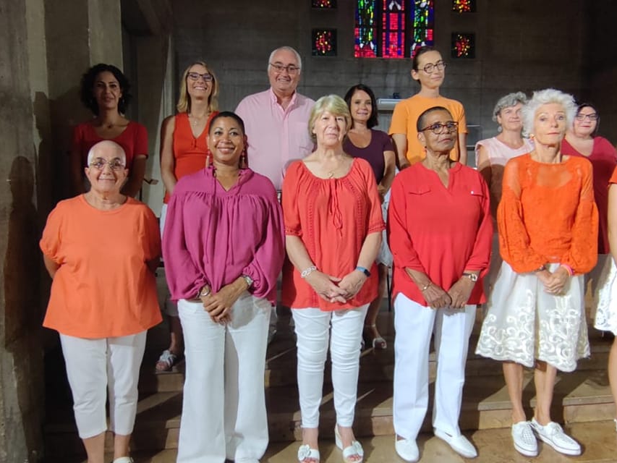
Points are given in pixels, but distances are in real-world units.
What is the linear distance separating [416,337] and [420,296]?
0.71 feet

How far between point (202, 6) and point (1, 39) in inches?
512

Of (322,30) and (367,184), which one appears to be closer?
(367,184)

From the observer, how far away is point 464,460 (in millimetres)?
2611

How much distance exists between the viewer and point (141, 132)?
3049 mm

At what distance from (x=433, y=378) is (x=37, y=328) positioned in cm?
248

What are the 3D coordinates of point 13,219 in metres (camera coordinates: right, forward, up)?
(-1.49, 2.42, 0.06)

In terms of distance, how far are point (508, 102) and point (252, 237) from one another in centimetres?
197

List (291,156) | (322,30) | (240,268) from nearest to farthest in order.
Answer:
(240,268)
(291,156)
(322,30)

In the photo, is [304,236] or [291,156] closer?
[304,236]

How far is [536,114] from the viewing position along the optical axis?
2.55 m

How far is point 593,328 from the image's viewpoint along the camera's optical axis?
13.1ft

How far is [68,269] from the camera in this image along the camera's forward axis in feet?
7.41

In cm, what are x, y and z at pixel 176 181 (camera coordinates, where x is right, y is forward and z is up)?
(-81, 297, 30)

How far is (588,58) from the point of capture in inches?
634

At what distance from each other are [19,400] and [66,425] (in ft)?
1.10

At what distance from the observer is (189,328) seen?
2296 millimetres

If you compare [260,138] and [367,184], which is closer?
[367,184]

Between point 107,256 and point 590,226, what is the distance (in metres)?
2.39

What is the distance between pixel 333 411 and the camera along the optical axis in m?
2.83

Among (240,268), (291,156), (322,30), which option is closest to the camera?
(240,268)

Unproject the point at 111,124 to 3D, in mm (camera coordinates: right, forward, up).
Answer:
(-1223, 2996, 660)

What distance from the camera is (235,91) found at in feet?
46.8
